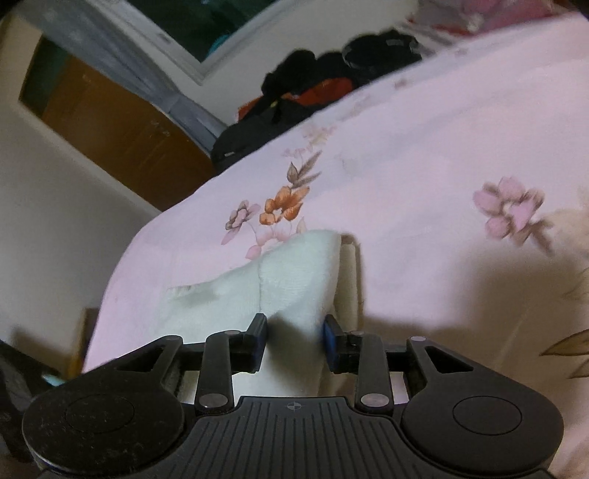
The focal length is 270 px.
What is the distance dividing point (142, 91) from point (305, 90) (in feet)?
3.690

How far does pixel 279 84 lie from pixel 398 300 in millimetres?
1213

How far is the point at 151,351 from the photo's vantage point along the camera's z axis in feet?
0.256

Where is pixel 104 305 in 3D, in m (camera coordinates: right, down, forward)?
(-0.426, 0.111, 0.500)

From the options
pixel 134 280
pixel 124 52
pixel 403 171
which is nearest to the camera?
pixel 403 171

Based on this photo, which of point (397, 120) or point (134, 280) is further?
point (134, 280)

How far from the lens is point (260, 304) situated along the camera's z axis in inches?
6.30

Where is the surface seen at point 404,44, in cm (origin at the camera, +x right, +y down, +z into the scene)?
(41.8, -80.6, 75.4)

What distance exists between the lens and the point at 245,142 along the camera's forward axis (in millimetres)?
898

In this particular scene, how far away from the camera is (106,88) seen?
1.317 m

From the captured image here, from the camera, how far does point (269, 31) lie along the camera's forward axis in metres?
1.204

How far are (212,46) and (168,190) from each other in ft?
4.081

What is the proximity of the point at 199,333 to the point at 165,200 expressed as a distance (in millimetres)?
2358

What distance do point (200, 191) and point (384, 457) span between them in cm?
47.1

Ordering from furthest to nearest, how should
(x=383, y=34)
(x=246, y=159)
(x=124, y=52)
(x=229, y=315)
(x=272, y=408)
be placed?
(x=124, y=52) > (x=383, y=34) > (x=246, y=159) > (x=229, y=315) > (x=272, y=408)

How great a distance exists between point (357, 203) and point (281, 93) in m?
1.090

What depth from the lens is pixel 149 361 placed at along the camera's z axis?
0.248 feet

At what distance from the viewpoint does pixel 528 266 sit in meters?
0.109

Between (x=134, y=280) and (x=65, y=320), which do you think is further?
(x=65, y=320)

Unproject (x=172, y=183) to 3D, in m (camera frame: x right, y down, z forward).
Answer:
(-1.010, -0.592, 2.045)

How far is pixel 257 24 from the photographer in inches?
46.48

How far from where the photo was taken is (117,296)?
18.22 inches

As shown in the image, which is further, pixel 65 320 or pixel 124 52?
pixel 65 320
